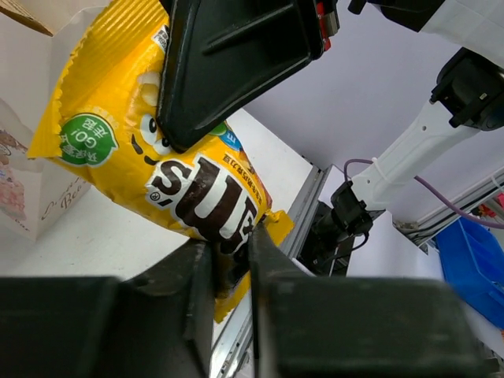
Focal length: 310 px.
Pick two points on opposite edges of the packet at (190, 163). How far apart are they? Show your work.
Real span: about 11.0 cm
Edge pixels: (70, 57), (279, 241)
Apparent span = sqrt((279 - 70)^2 + (241 - 57)^2) = 278 px
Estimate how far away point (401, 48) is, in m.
0.671
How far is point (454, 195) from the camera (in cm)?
71.8
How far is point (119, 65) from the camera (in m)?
0.094
